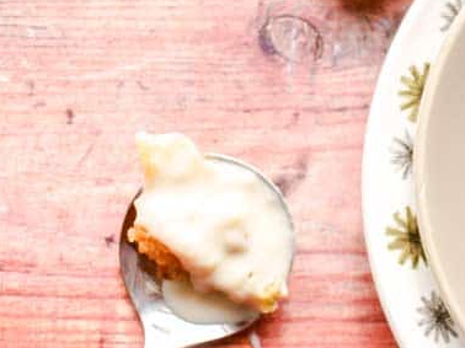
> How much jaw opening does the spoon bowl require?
4.8 cm
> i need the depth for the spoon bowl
50.4 cm
